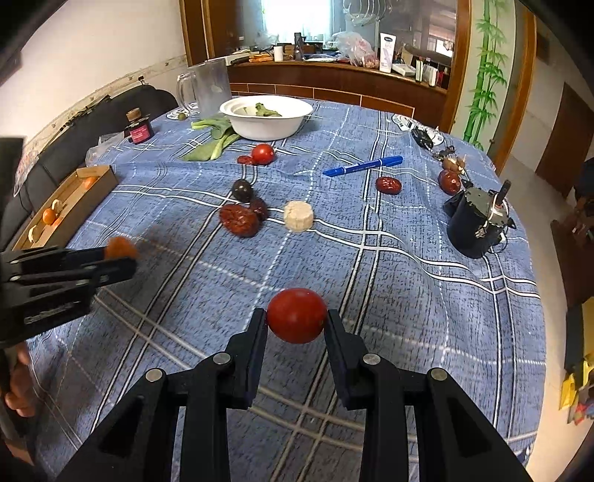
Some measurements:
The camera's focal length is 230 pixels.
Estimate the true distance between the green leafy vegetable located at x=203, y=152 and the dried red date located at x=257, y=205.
7.4 inches

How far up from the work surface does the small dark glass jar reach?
3.2 inches

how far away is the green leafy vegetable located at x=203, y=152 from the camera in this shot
12.5 inches

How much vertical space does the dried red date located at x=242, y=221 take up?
0.8 inches

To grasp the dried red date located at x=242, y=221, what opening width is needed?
1.0 inches

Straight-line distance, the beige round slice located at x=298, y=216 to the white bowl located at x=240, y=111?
10.8 inches

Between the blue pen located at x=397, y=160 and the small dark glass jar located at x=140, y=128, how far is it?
21.6 inches

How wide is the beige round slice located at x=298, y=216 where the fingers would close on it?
1.1 inches

